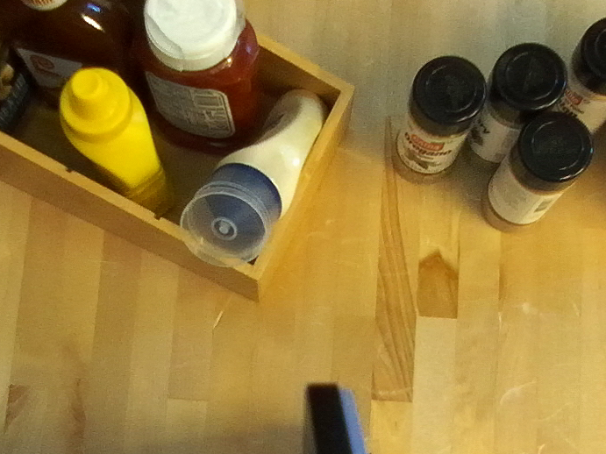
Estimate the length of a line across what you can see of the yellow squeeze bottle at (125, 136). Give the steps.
True size: about 4.0 cm
Edges: (94, 162), (147, 119)
Size in pixels = sqrt((147 - 94)^2 + (162 - 119)^2) = 68 px
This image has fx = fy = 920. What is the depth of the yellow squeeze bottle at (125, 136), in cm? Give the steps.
Depth = focal length * true size / size in pixels = 920 * 4.0 / 68 = 54.1 cm
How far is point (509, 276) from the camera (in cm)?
64.3
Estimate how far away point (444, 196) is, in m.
0.65
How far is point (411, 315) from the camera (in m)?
0.64
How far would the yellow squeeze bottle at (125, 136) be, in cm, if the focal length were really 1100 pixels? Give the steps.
Depth = focal length * true size / size in pixels = 1100 * 4.0 / 68 = 64.7 cm
